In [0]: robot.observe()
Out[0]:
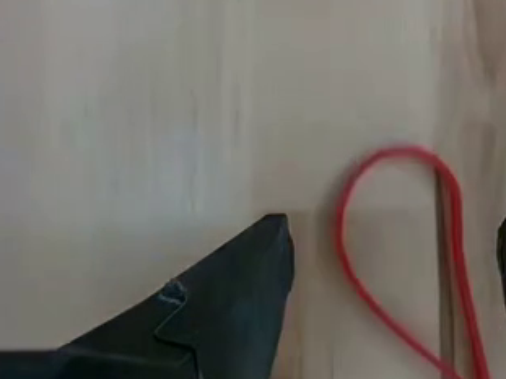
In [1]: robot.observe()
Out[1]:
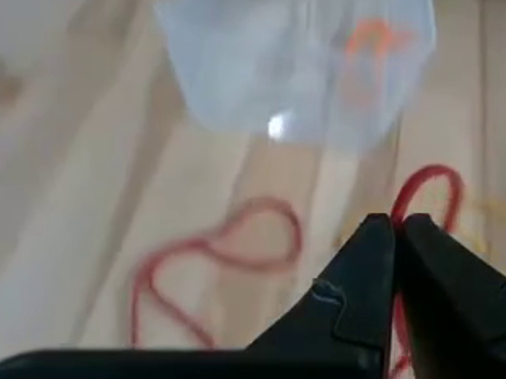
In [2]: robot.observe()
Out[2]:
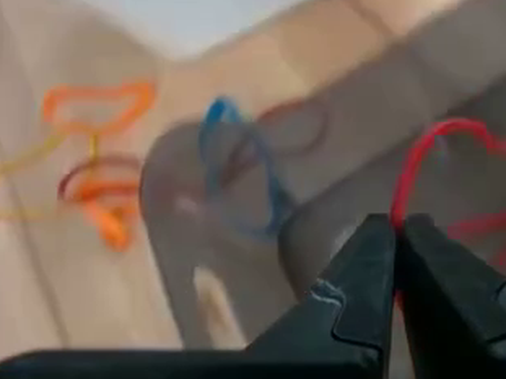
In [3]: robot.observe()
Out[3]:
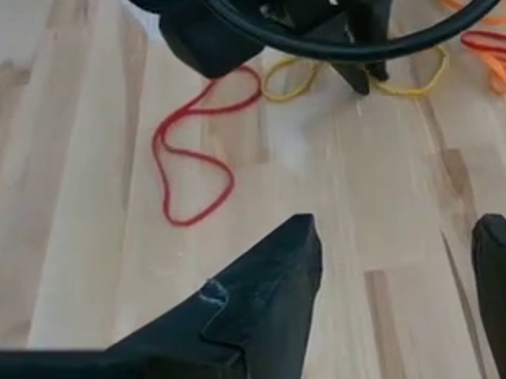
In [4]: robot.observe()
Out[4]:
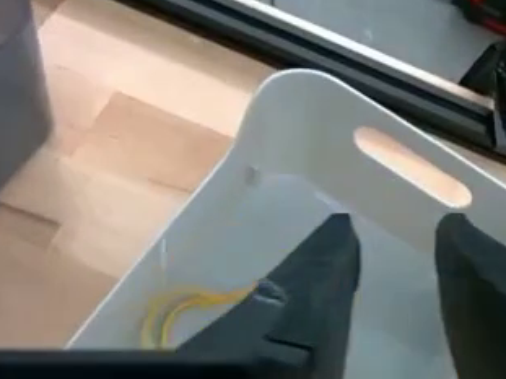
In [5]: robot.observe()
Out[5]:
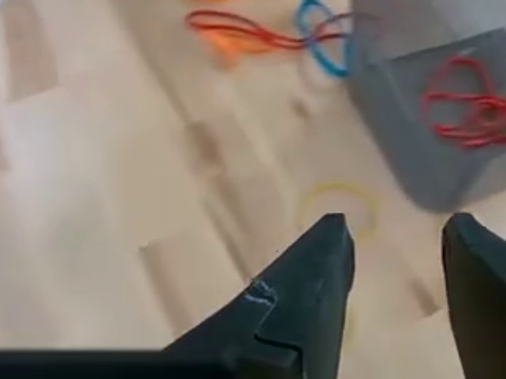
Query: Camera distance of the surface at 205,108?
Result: 35.6 centimetres.
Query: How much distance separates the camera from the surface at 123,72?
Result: 37.1 centimetres.
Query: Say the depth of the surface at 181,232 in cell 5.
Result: 31.6 centimetres.
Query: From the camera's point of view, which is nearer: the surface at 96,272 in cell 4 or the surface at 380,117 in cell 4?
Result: The surface at 380,117 in cell 4.
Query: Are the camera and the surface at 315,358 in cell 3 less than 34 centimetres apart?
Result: Yes.
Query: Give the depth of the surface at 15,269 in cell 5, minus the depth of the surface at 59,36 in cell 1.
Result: -4.8 centimetres.
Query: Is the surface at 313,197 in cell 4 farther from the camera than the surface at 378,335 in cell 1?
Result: Yes.
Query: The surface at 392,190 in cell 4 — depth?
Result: 24.0 centimetres.
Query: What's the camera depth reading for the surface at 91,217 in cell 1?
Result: 28.6 centimetres.
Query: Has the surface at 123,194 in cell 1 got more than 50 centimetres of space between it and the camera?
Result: No.
